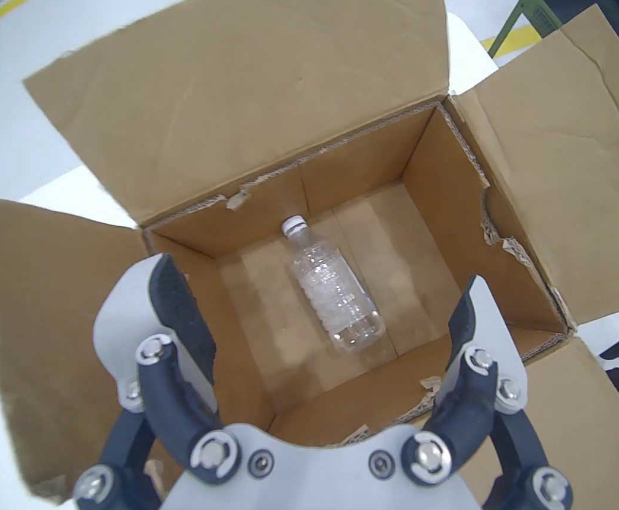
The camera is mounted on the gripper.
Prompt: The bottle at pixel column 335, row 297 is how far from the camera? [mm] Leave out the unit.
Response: 347

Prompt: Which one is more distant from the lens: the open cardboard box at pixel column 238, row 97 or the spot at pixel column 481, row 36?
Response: spot at pixel column 481, row 36

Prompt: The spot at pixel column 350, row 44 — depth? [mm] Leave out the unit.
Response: 216

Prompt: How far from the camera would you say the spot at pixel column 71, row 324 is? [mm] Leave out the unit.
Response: 159

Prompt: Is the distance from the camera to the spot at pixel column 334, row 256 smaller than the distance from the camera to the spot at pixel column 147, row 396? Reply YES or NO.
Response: NO

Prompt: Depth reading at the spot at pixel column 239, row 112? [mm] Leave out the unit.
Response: 224

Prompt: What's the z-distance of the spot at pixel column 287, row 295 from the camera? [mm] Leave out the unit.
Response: 391

